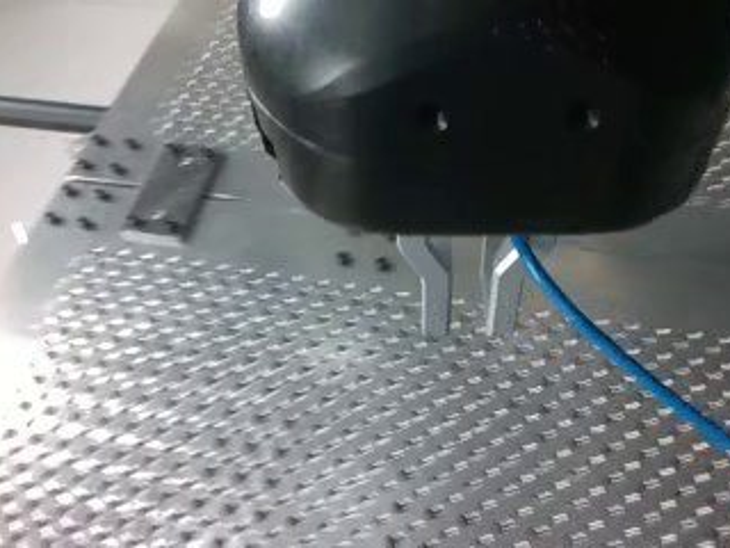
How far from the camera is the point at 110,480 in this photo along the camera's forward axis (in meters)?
0.439

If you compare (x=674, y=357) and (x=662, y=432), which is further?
(x=674, y=357)

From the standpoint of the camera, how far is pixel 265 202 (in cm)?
56.6

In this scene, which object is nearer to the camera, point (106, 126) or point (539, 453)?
point (539, 453)

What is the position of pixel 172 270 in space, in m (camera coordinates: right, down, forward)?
(-0.144, -0.002, 0.534)

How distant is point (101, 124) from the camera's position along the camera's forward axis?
0.642 metres

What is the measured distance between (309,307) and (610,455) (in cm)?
22.7

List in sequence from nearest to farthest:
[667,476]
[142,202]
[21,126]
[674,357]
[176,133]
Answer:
[667,476] → [674,357] → [142,202] → [176,133] → [21,126]

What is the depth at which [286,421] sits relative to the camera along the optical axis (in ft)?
1.478

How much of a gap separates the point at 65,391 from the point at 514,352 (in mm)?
304

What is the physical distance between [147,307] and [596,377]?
12.63 inches

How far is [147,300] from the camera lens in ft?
1.707

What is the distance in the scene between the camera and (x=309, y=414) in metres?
0.453

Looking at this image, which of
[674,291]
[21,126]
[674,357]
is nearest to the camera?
[674,357]

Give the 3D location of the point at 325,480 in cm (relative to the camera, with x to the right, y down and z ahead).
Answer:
(-2.4, 12.6, 42.3)

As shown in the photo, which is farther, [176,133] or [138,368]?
[176,133]

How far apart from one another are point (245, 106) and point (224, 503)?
0.361m

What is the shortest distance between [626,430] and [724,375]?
0.077m

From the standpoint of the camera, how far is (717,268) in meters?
0.481

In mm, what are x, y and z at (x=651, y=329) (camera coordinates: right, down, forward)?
(194, 38, 457)

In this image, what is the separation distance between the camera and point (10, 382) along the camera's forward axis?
49.1cm

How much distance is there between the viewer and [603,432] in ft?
1.370

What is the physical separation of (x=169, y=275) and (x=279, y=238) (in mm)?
85
